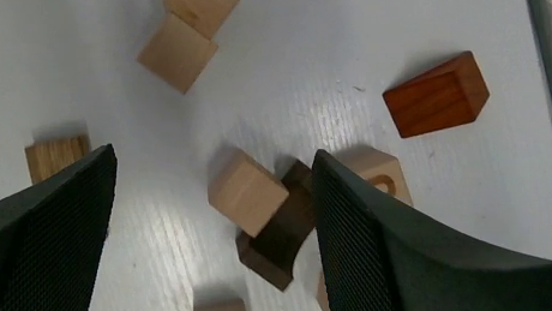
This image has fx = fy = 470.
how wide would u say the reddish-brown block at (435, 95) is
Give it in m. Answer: ~0.033 m
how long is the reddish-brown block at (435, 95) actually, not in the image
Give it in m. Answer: ~0.055 m
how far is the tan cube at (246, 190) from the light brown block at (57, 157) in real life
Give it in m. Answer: ~0.100 m
